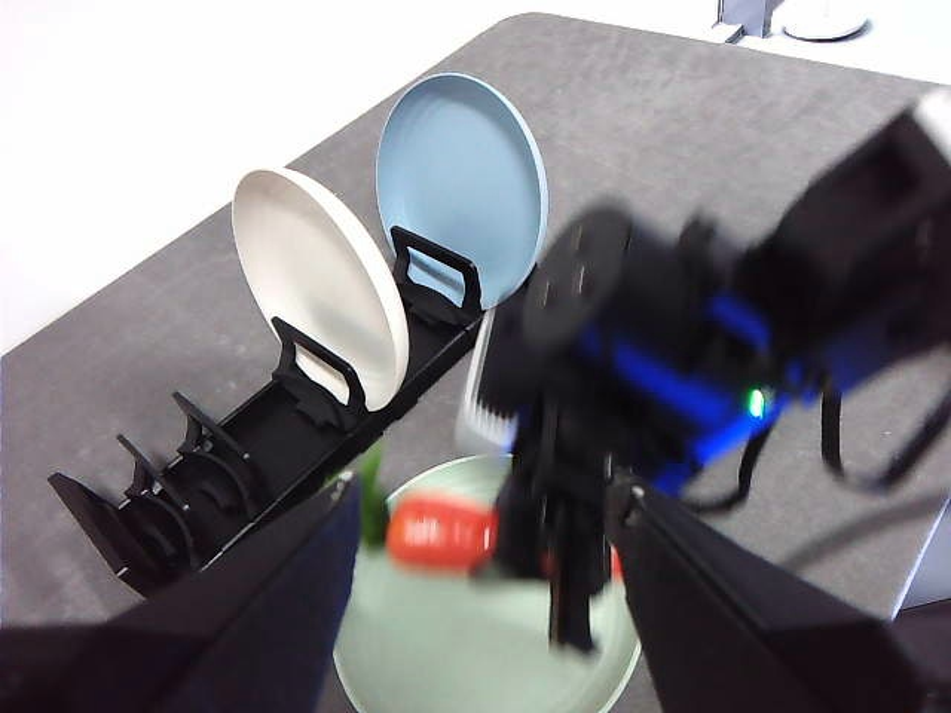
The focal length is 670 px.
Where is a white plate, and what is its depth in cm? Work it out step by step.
Pixel: (320, 284)
Edge pixels: (246, 171), (395, 393)
Apparent size = √((395 - 246)² + (393 - 171)²) = 267 px
Real size ≈ 20.0 cm
Depth = focal length × real size / apparent size = 670 × 20.0 / 267 = 50.2 cm
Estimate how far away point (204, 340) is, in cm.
68.6
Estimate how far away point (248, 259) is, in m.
0.580
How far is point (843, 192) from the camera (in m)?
0.227
